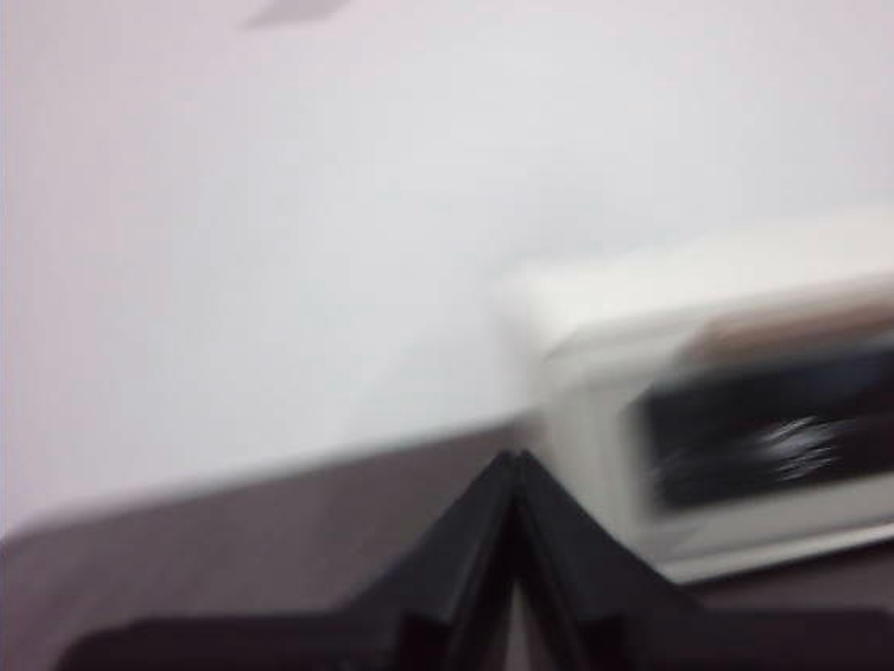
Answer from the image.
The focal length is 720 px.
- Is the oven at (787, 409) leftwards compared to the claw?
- no
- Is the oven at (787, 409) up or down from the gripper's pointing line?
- down
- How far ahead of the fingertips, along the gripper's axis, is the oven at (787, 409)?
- 11.4 inches
